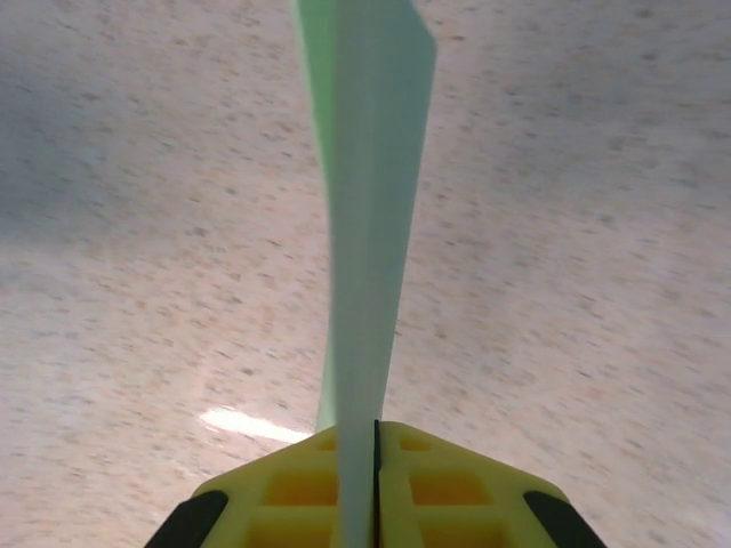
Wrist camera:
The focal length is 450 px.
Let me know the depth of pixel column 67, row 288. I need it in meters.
0.24 meters
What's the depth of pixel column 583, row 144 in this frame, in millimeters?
190 millimeters
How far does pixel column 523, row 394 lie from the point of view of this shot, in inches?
8 inches
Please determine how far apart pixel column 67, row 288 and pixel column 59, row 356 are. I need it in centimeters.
4 centimeters
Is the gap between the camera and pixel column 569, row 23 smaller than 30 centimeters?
yep
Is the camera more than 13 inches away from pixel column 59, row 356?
nope
